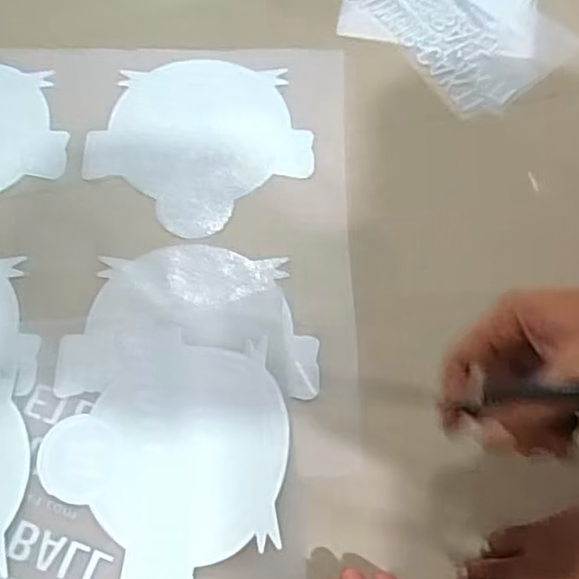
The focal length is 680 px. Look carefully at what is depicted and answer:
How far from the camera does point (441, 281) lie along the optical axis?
2.015 ft

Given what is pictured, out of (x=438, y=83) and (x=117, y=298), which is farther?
(x=438, y=83)

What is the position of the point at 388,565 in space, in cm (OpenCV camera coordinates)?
(7.0, 19.5, 47.3)

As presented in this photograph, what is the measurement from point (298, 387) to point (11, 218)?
289 mm

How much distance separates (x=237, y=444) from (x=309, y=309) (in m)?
0.127

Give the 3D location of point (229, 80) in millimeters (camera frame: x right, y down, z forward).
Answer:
(-58, -197, 659)

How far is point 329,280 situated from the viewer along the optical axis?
56.8 cm

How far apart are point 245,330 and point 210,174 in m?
0.157

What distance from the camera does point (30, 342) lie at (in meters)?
0.531

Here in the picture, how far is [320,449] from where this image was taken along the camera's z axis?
0.509 meters

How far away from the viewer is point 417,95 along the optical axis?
2.177 ft

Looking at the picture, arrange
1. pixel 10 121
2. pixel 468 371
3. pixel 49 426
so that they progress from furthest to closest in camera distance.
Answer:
pixel 10 121, pixel 49 426, pixel 468 371

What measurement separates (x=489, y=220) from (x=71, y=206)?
1.223 ft

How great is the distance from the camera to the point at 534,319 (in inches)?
16.30

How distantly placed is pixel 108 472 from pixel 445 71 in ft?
1.570

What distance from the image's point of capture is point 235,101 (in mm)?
653

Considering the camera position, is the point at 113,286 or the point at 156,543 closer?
the point at 156,543

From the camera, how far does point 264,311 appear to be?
0.553 m

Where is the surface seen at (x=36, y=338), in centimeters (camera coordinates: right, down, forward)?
(-20.4, 3.9, 53.4)

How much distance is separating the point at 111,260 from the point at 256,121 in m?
0.192

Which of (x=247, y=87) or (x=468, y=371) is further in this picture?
(x=247, y=87)

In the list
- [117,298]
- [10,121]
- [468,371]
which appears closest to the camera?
[468,371]

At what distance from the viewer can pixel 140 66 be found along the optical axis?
660 mm
